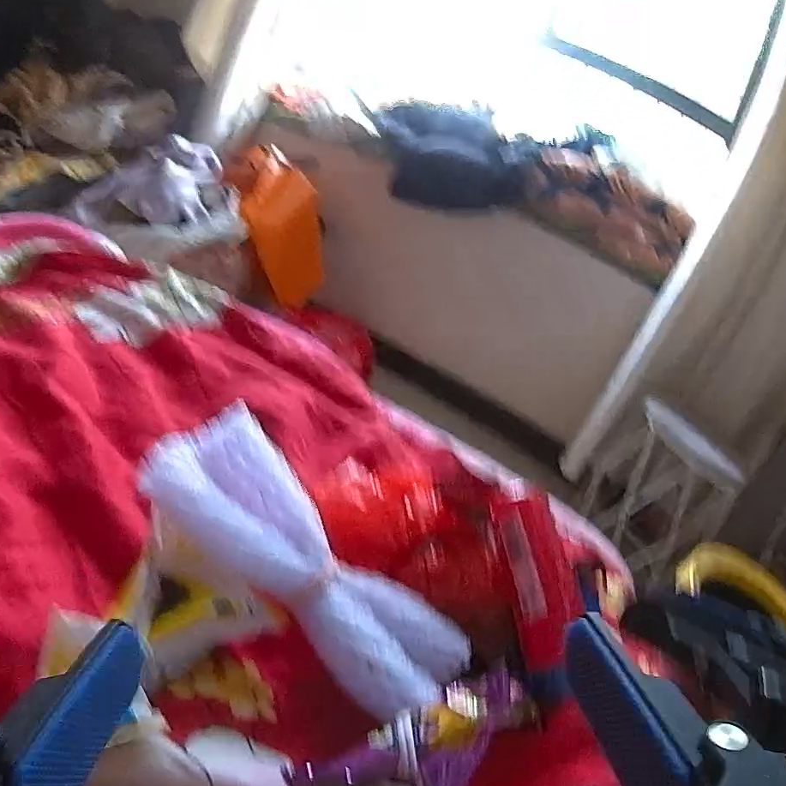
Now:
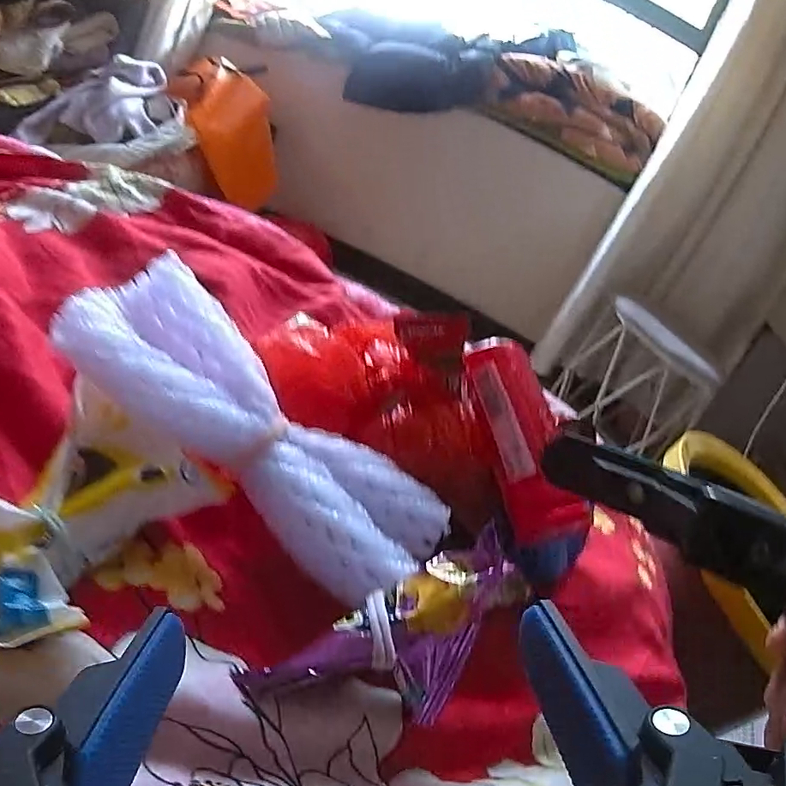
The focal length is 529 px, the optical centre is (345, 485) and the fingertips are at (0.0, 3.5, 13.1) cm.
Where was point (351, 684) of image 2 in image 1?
out of view
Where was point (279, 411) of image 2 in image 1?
[330, 555]
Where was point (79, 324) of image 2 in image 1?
[165, 476]
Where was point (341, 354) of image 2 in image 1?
[385, 507]
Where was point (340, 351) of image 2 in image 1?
[385, 504]
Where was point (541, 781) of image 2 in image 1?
out of view
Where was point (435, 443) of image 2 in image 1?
[462, 583]
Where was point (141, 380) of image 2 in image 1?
[217, 528]
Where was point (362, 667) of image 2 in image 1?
[389, 774]
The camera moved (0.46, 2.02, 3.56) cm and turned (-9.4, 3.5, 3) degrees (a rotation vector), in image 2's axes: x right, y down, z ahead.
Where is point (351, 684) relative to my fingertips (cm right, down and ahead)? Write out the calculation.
In image 1: out of view, so can't triangulate
Depth by eye ≈ 15.3 cm
Right of the camera ≈ 0.2 cm
Down from the camera ≈ 6.1 cm
From the fingertips = (right, down, depth) - fingertips = (0.2, 6.1, 15.3) - (0.0, 3.5, 13.1) = (0.2, 2.6, 2.2) cm
Would the fingertips close on that exact spot? no
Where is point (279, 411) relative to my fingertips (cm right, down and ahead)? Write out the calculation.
In image 1: (330, 555)
Lens distortion: small
Corrected for the turn = (330, 555) rotated by (9.4, -3.5, -3) degrees = (299, 469)
Parallax in y = 469 - 411 = 58 px
Pixels from centre = 469 - 485 = -16 px
Depth = (focal length × move down - pixels from centre × move ahead) / parallax = (529 × 2.02 - (-16) × 3.56) / 58 = (1068.58 - (-56.96)) / 58 = 1125.54 / 58 = 19.4 cm
Right of the camera = (x - centre x) × depth / focal length = (279 - 345) × 19.4 / 529 = -2.4 cm
Down from the camera = (y - centre y) × depth / focal length = (411 - 485) × 19.4 / 529 = -2.7 cm
From the fingertips = (right, down, depth) - fingertips = (-2.4, -2.7, 19.4) - (0.0, 3.5, 13.1) = (-2.4, -6.2, 6.3) cm
Would the fingertips close on that exact spot? no
